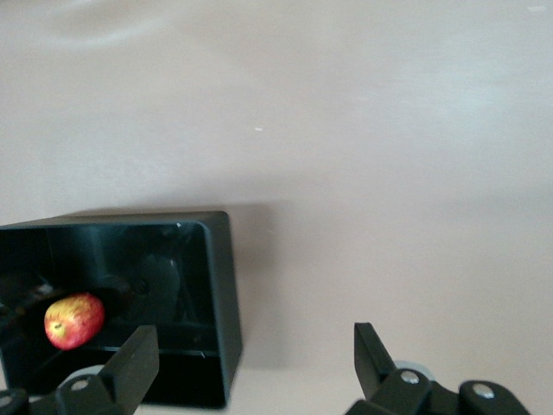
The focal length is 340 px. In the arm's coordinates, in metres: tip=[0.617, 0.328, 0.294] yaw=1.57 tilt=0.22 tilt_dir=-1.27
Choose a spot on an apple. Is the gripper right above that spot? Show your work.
Apple: at (73, 320)
Going straight down, the gripper lands at: (313, 215)
Error right in the picture ≈ -0.325 m
Error up in the picture ≈ -0.142 m
Picture right, in the arm's axes = (cos(yaw), sin(yaw)) = (cos(1.57), sin(1.57)) = (0.001, 1.000)
Picture up, in the arm's axes = (-sin(yaw), cos(yaw)) = (-1.000, 0.001)
Move = error right * picture right + error up * picture up = -0.325 * (0.001, 1.000) + (-0.142) * (-1.000, 0.001) = (0.142, -0.325) m
New position = tip + move = (0.617, 0.328) + (0.142, -0.325) = (0.759, 0.003) m
Distance to move = sqrt(0.142^2 + (-0.325)^2) = 0.355 m
Lined up (within 0.02 m)? 0.355 >= 0.02, so no
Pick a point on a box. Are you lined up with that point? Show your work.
Box: at (216, 293)
Going straight down, the gripper lands at: (313, 215)
Error right in the picture ≈ -0.093 m
Error up in the picture ≈ -0.065 m
Picture right, in the arm's axes = (cos(yaw), sin(yaw)) = (cos(1.57), sin(1.57)) = (0.001, 1.000)
Picture up, in the arm's axes = (-sin(yaw), cos(yaw)) = (-1.000, 0.001)
Move = error right * picture right + error up * picture up = -0.093 * (0.001, 1.000) + (-0.065) * (-1.000, 0.001) = (0.065, -0.093) m
New position = tip + move = (0.617, 0.328) + (0.065, -0.093) = (0.682, 0.235) m
Distance to move = sqrt(0.065^2 + (-0.093)^2) = 0.113 m
Lined up (within 0.02 m)? 0.113 >= 0.02, so no
